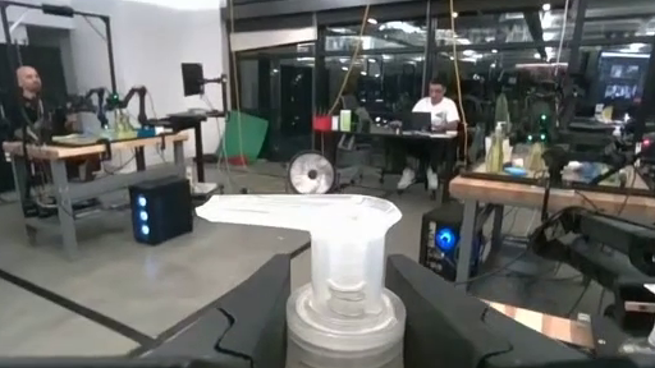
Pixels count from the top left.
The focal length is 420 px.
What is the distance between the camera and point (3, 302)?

2375 mm

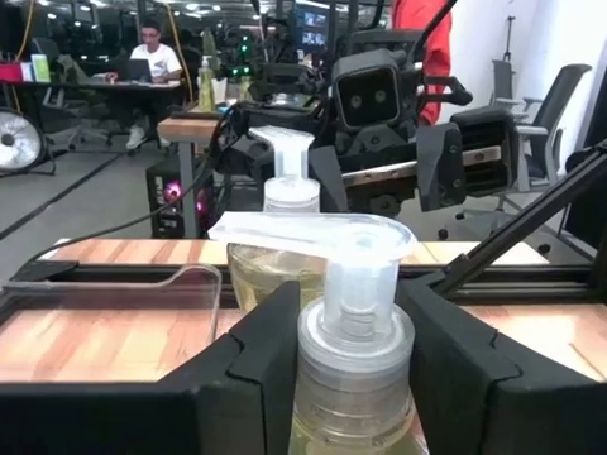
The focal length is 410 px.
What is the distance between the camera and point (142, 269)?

529 mm

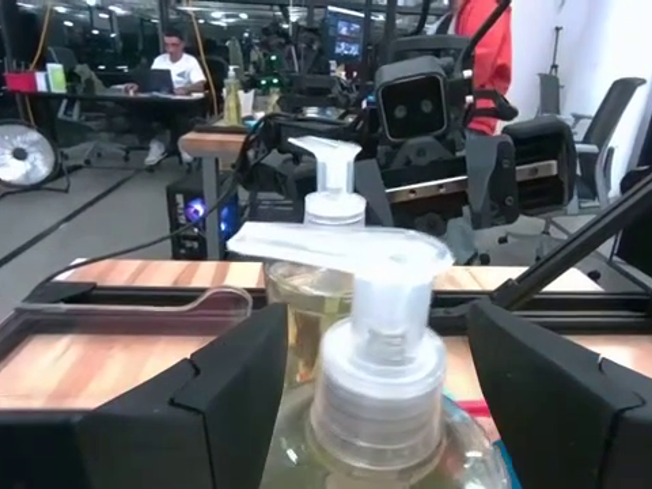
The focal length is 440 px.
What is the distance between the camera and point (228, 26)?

3826 mm

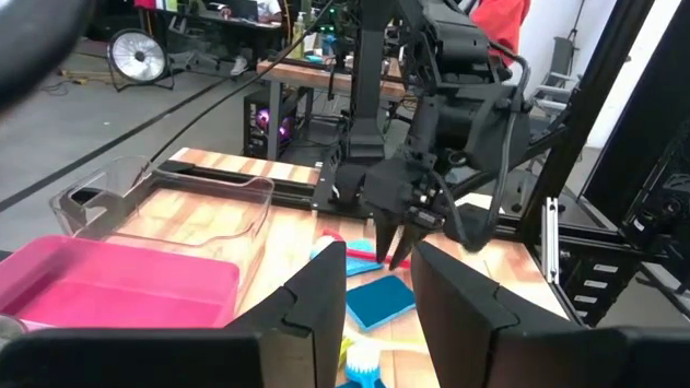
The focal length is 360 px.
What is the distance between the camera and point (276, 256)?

556 mm

